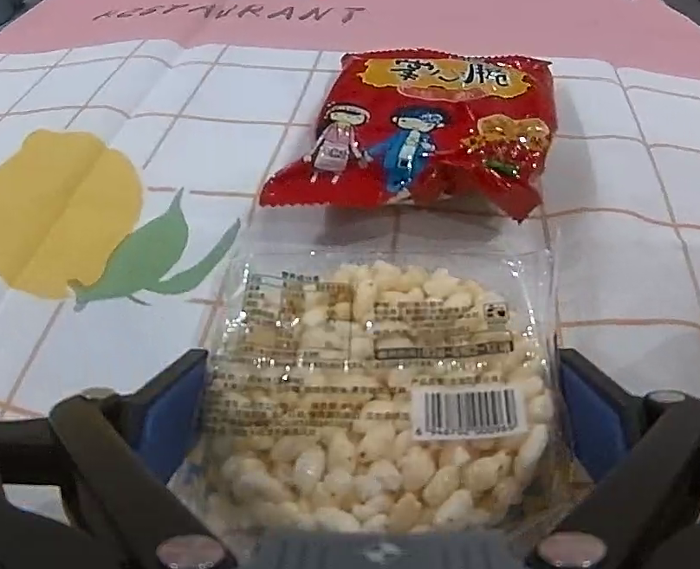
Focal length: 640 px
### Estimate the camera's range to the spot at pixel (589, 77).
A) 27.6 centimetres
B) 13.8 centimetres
A

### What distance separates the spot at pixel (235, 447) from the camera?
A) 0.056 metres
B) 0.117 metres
B

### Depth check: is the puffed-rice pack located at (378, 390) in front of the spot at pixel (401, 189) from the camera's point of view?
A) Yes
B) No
A

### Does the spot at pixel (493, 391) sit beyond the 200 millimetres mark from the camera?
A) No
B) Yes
A

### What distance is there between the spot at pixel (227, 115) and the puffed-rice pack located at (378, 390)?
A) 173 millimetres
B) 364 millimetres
A

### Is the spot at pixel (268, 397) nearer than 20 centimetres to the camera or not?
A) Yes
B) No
A

